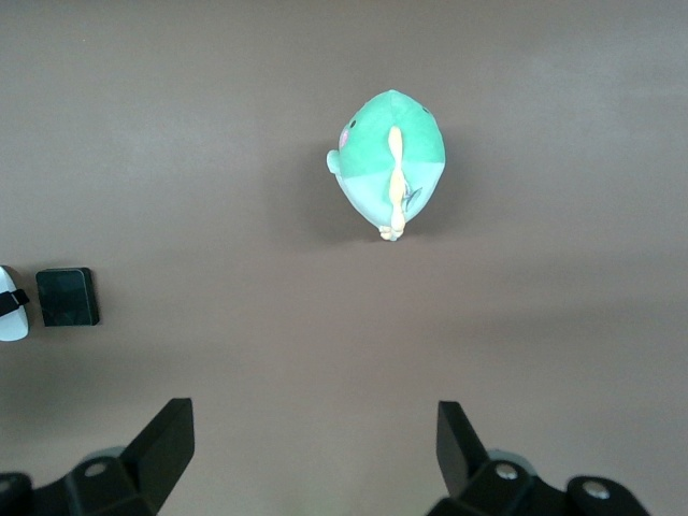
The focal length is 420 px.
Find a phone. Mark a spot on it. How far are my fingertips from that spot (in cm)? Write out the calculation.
Where the fingertips would meet: pixel (319, 411), depth ≈ 16.4 cm
Phone: pixel (67, 296), depth ≈ 58.5 cm
Forward = object depth − fingertip depth = 58.5 − 16.4 = 42.1 cm
Right of the fingertips ≈ -38.6 cm
Down from the fingertips ≈ -0.8 cm
Distance = √(forward² + right² + down²) = √(42.1² + (-38.6)² + (-0.8)²) = 57.1 cm
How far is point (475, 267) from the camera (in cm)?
56.7
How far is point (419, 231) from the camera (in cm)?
56.2
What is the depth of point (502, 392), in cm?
59.7
